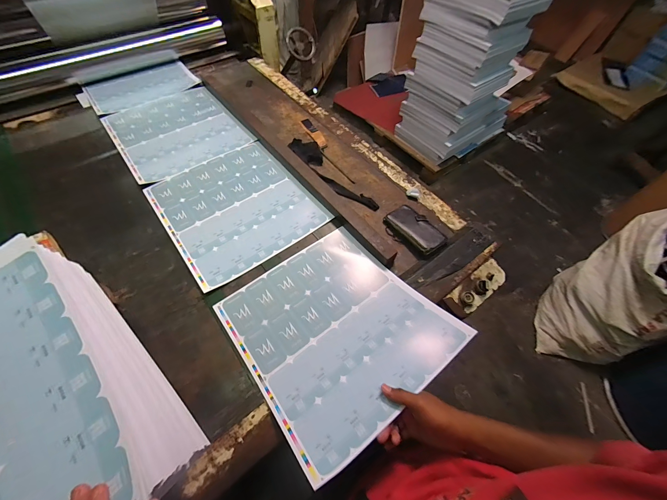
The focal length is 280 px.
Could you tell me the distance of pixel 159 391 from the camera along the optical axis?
1.179 feet

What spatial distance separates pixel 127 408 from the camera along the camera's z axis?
29.1 centimetres

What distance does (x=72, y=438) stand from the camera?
0.263 metres

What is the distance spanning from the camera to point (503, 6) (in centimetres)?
122.7

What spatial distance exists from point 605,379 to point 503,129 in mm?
1802

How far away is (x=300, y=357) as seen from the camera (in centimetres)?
54.4

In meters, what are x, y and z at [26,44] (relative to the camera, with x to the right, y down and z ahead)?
(-1.024, -0.684, 0.937)

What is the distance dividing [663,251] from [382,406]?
4.209 feet

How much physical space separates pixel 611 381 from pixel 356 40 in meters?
2.674

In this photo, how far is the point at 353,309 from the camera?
0.600 m

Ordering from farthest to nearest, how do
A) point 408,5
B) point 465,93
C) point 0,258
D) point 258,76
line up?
1. point 408,5
2. point 465,93
3. point 258,76
4. point 0,258

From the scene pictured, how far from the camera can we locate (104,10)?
92.5cm

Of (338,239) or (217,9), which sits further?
(217,9)

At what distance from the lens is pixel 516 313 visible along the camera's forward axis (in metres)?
1.417

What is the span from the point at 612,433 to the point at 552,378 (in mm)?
260

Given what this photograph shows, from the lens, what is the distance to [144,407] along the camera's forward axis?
0.308 meters

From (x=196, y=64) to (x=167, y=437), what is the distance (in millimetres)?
1368

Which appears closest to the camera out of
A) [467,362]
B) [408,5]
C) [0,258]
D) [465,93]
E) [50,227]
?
[0,258]

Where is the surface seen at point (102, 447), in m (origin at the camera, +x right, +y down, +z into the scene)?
(-0.213, 0.182, 0.259)

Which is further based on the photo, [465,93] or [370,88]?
[370,88]

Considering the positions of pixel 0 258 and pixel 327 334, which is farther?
pixel 327 334

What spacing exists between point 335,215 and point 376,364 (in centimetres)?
38.9

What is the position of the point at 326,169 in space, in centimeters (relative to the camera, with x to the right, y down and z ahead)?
(-2.2, -24.4, 84.9)
